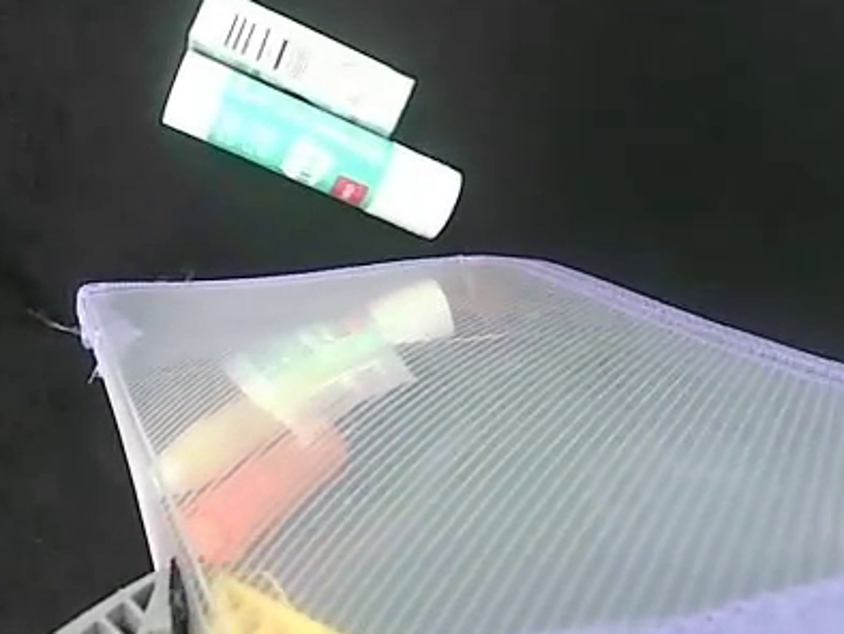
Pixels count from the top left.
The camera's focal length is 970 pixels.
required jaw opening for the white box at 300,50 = 2 cm.
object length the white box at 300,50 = 6 cm.
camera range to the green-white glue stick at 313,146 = 29 cm.
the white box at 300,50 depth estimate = 28 cm.
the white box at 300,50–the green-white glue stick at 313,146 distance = 3 cm.
